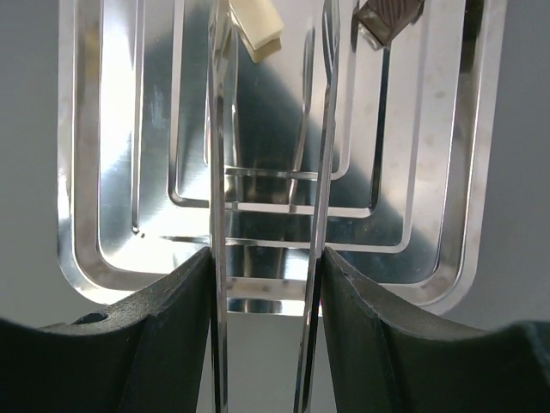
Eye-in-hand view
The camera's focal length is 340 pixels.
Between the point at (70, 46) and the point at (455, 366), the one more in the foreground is the point at (455, 366).
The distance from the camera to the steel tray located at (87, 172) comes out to 0.202 m.
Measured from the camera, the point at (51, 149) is 0.203 m away.
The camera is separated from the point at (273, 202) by 0.212 m.
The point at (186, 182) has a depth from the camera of 0.208 m.
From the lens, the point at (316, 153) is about 0.210 m away.
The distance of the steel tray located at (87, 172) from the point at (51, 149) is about 0.027 m.
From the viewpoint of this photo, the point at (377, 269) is 0.217 m away.
